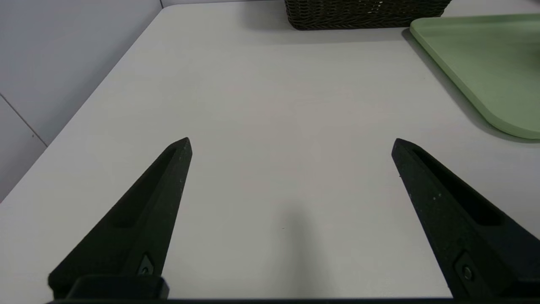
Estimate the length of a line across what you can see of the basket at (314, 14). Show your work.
Actual size ≈ 23.9 cm
Edge pixels: (287, 14), (441, 14)
Size in pixels = 441 - 287 = 154 px
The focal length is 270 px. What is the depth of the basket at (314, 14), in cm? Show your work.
Distance from the camera = focal length * actual size / size in pixels = 270 * 23.9 / 154 = 41.9 cm
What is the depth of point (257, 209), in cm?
20.6
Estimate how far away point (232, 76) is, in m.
0.347
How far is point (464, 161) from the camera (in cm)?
23.0
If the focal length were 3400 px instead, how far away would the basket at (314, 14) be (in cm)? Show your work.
Distance from the camera = focal length * actual size / size in pixels = 3400 * 23.9 / 154 = 527.7 cm
